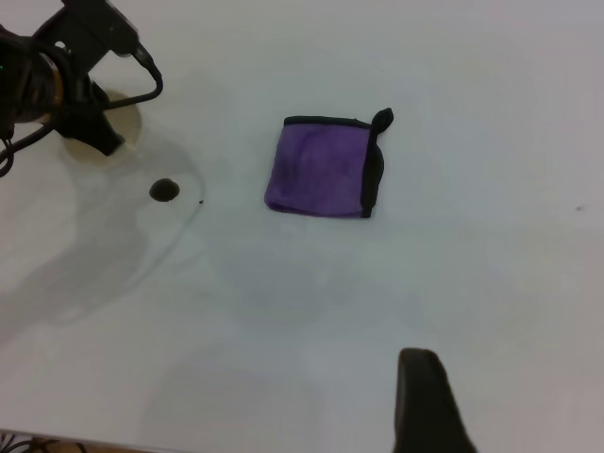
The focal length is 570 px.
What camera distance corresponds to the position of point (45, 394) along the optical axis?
49.6 centimetres

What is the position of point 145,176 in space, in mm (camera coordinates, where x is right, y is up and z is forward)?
(-162, 58, 616)

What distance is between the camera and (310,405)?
1.553 ft

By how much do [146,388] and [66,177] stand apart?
0.262 meters

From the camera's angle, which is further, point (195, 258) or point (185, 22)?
point (185, 22)

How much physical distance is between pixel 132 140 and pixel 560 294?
0.464m

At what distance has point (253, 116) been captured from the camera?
651mm

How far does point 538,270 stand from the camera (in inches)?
20.56

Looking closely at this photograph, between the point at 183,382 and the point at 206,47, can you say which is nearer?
the point at 183,382

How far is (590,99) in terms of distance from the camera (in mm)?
624

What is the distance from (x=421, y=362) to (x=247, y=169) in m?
0.509

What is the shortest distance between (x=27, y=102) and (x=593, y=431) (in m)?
0.509

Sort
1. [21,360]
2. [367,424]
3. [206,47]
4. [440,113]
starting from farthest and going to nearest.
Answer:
[206,47] > [440,113] > [21,360] > [367,424]

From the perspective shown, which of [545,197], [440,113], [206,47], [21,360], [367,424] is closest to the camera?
[367,424]

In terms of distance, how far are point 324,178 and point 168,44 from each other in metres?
0.297

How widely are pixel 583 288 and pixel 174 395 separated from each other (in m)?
0.367

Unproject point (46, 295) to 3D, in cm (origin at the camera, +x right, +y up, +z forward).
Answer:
(-23.7, -6.1, 54.9)

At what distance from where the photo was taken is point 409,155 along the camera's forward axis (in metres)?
0.604

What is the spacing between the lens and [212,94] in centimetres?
67.4

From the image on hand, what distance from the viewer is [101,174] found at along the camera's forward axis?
0.622m

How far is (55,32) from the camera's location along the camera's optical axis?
47.9 centimetres

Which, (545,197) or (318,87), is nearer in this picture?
(545,197)

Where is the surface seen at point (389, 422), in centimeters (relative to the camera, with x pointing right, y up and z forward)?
(7.4, -15.3, 46.1)
